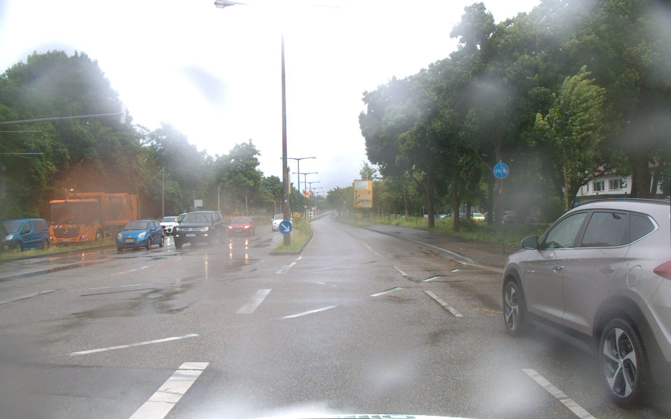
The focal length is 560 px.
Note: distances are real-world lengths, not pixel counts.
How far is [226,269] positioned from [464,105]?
1630 centimetres

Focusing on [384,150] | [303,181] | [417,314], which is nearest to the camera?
[417,314]

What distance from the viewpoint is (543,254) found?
6585 millimetres

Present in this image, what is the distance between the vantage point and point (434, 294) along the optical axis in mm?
10733

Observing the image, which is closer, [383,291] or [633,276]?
[633,276]

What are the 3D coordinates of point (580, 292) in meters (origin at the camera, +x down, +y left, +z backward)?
(0.79, -2.29, -5.39)

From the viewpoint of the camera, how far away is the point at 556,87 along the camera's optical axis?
1101 inches

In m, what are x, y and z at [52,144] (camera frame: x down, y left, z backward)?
(-6.50, 31.79, -62.28)

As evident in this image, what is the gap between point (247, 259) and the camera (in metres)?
23.3

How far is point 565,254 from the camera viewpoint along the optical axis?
235 inches

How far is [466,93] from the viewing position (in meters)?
29.0

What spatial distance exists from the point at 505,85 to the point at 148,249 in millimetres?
19131

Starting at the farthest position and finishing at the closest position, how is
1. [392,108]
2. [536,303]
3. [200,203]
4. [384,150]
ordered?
[200,203]
[384,150]
[392,108]
[536,303]

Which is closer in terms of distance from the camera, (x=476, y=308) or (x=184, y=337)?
(x=184, y=337)

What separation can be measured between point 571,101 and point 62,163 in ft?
188

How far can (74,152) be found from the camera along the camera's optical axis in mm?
66534

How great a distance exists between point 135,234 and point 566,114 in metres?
20.5

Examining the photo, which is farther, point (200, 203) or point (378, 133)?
point (200, 203)

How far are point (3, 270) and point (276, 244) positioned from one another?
11.0 meters

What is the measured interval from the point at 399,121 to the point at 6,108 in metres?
35.6

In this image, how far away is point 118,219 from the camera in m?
39.3

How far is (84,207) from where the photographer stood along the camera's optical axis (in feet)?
113

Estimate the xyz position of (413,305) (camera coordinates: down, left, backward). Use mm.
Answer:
(1596, -1219, -9479)
